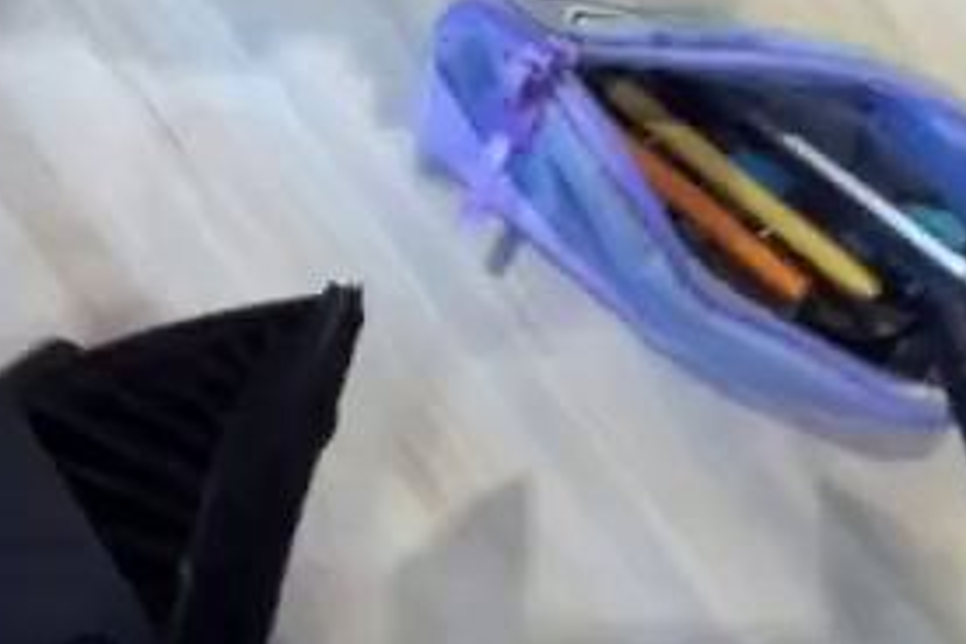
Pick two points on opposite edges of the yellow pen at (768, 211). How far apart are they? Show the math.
True size ≈ 11.5 cm
Endpoints: (609, 83), (873, 295)
Size in pixels = √((873 − 609)² + (295 − 83)²) = 339 px
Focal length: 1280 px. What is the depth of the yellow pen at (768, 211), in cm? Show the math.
Depth = focal length × true size / size in pixels = 1280 × 11.5 / 339 = 43.4 cm
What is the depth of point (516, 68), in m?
0.395
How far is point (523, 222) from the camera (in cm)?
45.5
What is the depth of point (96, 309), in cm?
45.7
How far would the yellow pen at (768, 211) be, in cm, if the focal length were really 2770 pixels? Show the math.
Depth = focal length × true size / size in pixels = 2770 × 11.5 / 339 = 94.0 cm
